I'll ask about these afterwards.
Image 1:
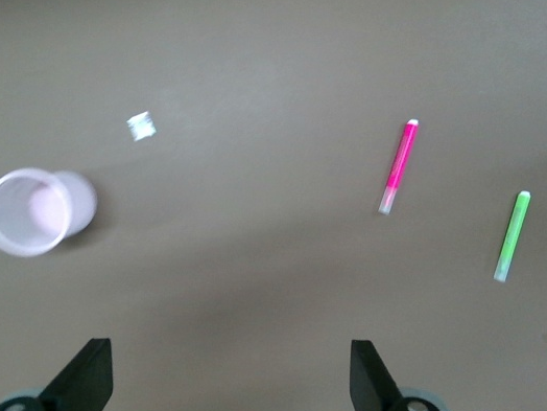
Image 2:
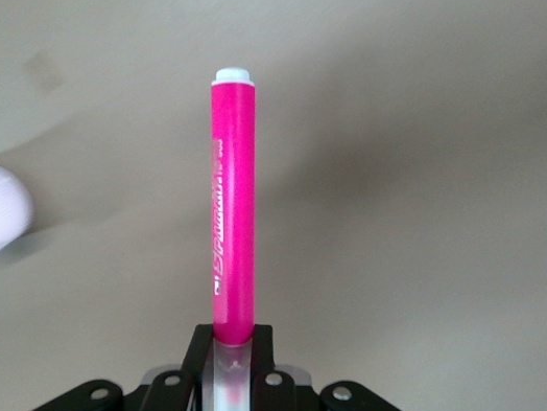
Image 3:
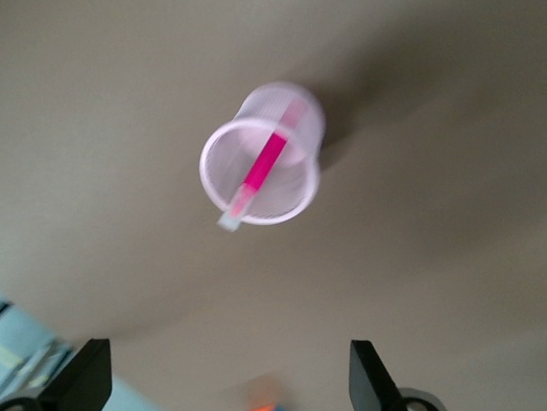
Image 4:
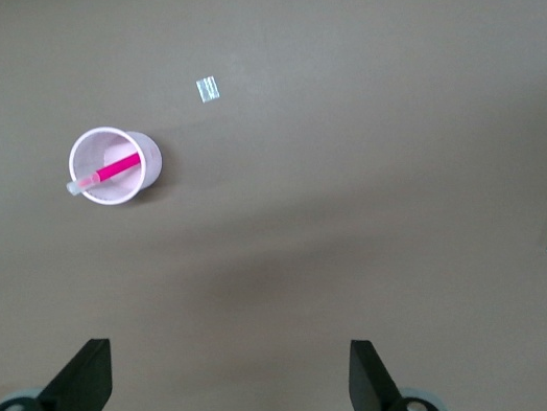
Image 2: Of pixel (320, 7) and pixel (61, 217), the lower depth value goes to pixel (320, 7).
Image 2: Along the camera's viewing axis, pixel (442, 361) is 423 millimetres out.
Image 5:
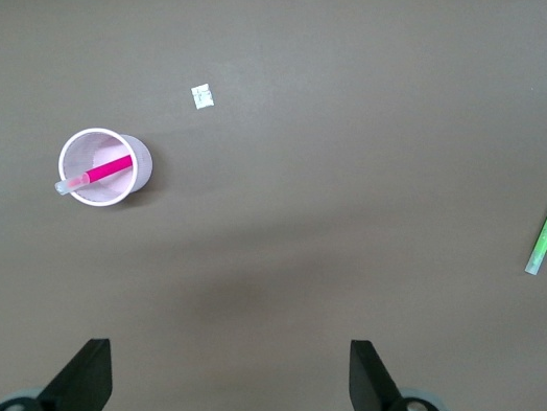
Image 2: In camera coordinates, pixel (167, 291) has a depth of 401 millimetres.
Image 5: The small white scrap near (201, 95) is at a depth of 543 millimetres.
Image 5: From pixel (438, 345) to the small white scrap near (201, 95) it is 510 millimetres.
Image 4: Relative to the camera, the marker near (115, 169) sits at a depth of 498 millimetres.
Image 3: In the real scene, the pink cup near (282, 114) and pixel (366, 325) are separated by 323 millimetres, point to point.
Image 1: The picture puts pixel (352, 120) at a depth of 546 millimetres.
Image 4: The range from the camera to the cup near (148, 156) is 500 millimetres.
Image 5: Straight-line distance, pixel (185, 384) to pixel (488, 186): 533 millimetres.
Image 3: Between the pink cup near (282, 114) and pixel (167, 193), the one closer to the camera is the pink cup near (282, 114).
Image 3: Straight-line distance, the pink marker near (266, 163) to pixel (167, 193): 164 millimetres.
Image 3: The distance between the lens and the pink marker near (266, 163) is 337 millimetres.
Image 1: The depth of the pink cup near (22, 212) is 484 millimetres.
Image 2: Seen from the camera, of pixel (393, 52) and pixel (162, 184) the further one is pixel (162, 184).
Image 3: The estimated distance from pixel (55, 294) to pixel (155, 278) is 185 millimetres.
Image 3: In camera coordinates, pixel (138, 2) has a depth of 340 millimetres.
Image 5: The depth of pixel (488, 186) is 592 millimetres.
